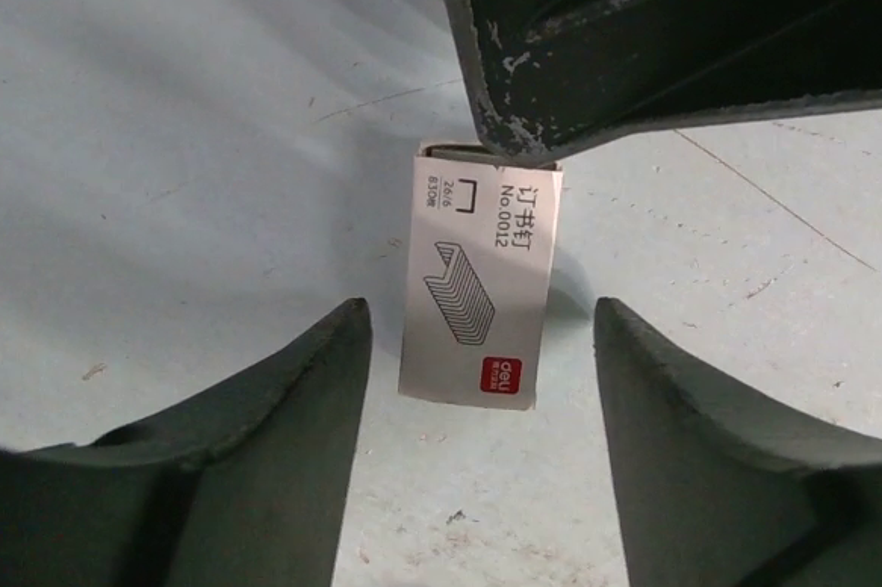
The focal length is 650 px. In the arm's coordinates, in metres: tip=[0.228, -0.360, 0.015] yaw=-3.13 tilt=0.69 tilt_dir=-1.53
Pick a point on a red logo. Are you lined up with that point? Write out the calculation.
Red logo: pixel (503, 368)
Spot straight below the gripper: (481, 310)
Offset right in the picture ≈ 0.005 m
Offset up in the picture ≈ -0.010 m
Picture right, in the arm's axes = (cos(yaw), sin(yaw)) = (cos(-3.13), sin(-3.13)) = (-1.000, -0.012)
Picture up, in the arm's axes = (-sin(yaw), cos(yaw)) = (0.012, -1.000)
Move = offset right × picture right + offset up × picture up = 0.005 × (-1.000, -0.012) + (-0.010) × (0.012, -1.000) = (-0.005, 0.010) m
Target = tip + move = (0.228, -0.360) + (-0.005, 0.010) = (0.223, -0.350) m
Length of the move = √((-0.005)² + 0.010²) = 0.011 m
Lined up (within 0.02 m)? 0.011 < 0.02, so yes
